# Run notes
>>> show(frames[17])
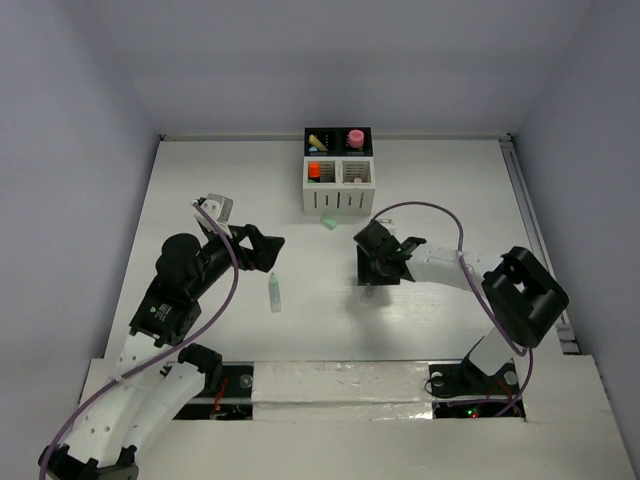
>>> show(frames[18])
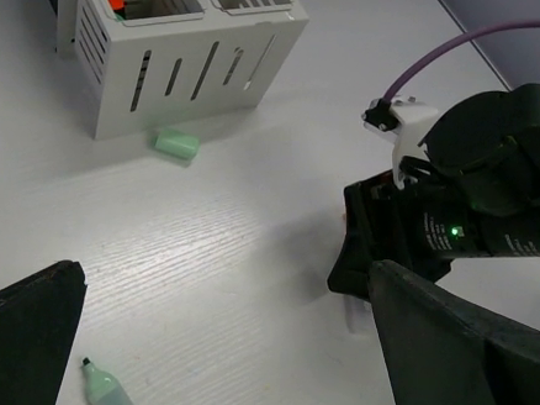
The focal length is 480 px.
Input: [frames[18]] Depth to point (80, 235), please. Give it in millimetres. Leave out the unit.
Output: 394
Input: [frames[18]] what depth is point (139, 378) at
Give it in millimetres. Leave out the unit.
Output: 360
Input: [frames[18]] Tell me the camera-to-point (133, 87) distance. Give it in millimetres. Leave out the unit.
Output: 398
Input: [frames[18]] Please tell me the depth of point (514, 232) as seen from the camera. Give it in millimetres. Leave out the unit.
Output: 324
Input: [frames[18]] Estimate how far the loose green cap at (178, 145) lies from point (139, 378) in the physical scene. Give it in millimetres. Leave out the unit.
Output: 211
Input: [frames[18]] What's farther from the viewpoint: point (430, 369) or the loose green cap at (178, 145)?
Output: loose green cap at (178, 145)
